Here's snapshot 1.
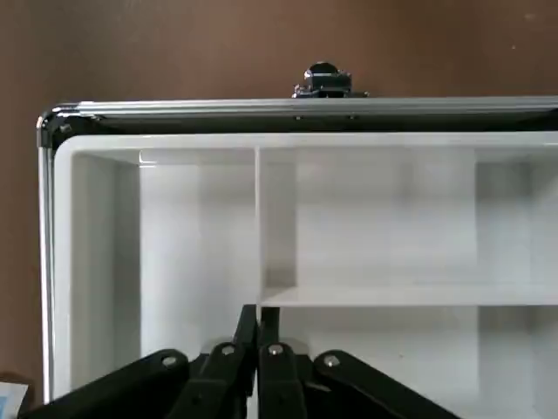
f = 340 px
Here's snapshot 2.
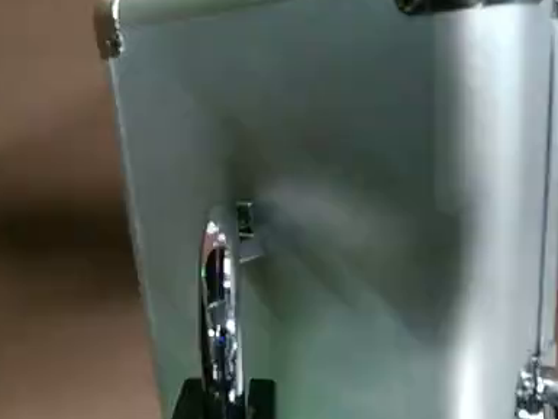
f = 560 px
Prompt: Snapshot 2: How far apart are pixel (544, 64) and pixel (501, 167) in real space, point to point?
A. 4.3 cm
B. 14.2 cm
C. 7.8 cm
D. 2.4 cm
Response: D.

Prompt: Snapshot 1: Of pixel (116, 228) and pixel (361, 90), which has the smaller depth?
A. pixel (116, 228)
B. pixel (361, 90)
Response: A.

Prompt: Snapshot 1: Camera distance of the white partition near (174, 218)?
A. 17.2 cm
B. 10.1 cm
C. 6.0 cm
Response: A.

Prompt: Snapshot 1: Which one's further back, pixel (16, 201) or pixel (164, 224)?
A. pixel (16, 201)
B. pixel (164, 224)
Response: A.

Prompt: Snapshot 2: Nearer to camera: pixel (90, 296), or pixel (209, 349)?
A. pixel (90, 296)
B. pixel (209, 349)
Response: B.

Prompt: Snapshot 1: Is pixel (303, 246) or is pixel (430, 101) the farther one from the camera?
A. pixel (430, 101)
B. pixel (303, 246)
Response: B.

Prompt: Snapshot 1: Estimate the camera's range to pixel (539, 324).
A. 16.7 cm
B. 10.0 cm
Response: A.

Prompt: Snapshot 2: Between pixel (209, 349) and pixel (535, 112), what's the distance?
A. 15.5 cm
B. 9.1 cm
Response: B.

